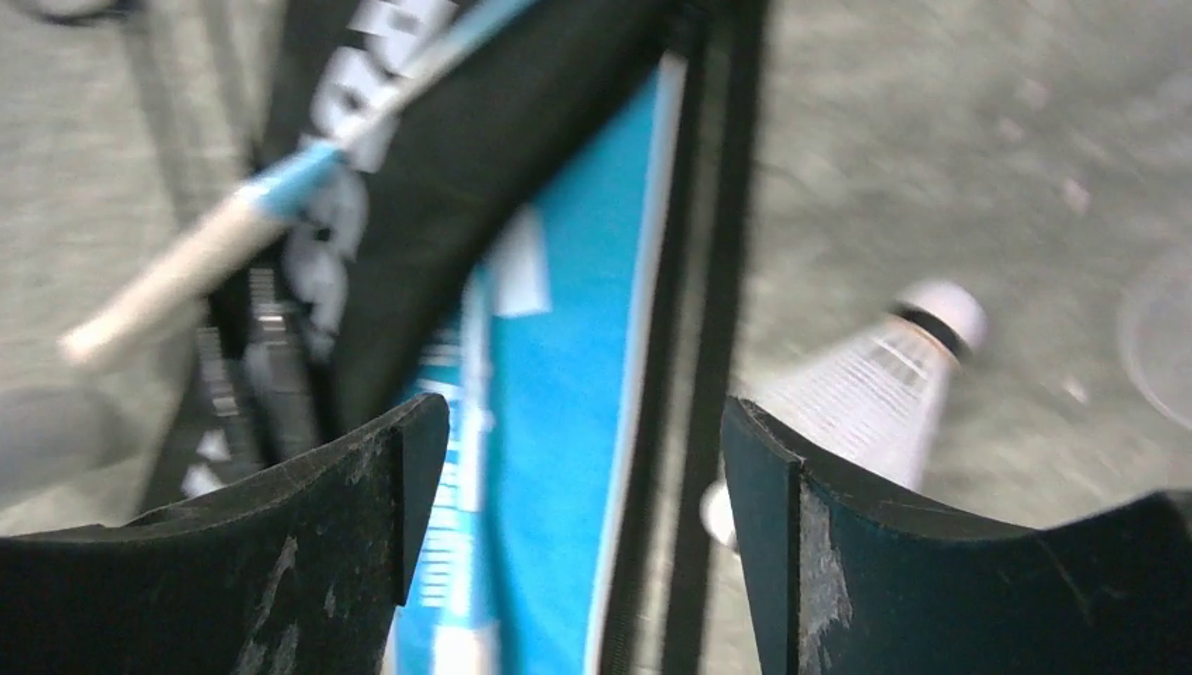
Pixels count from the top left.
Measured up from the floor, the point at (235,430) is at 22mm.
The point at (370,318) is 21mm above the floor.
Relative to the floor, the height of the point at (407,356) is 23mm.
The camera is 251mm above the floor.
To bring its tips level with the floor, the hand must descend 113mm.
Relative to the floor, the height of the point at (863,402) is 41mm.
